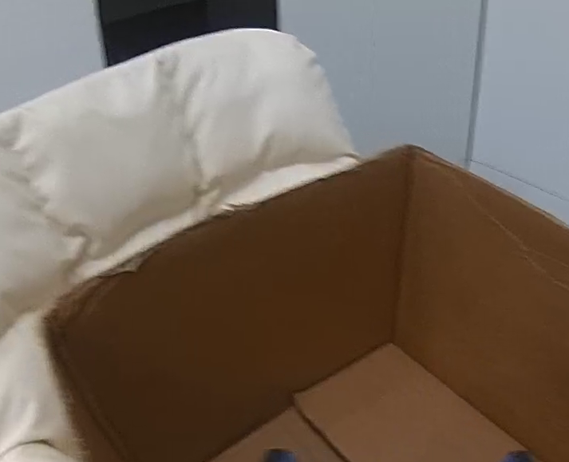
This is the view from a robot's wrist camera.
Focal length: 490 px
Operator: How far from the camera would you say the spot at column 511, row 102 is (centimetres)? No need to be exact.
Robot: 140 centimetres
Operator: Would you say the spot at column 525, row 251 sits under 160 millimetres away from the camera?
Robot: no
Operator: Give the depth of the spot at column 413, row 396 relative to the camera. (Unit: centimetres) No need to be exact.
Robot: 43 centimetres
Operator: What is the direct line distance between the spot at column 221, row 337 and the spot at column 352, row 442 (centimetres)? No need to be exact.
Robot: 15 centimetres
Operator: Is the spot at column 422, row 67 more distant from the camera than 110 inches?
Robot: no
